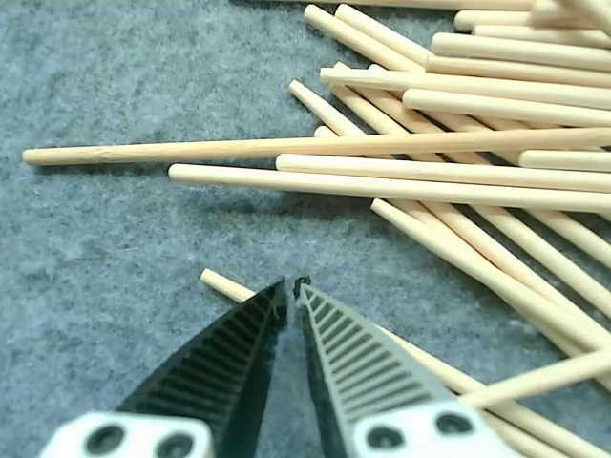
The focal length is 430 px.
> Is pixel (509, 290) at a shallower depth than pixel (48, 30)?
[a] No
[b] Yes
[b]
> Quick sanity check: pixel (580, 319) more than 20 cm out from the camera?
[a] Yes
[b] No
[b]
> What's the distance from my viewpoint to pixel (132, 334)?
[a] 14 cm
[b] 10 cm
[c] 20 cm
[a]
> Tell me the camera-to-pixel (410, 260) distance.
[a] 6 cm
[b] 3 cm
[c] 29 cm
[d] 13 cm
[d]
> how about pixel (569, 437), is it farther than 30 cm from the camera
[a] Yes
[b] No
[b]
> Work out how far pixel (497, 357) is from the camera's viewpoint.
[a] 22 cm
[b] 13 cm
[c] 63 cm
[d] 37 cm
[b]
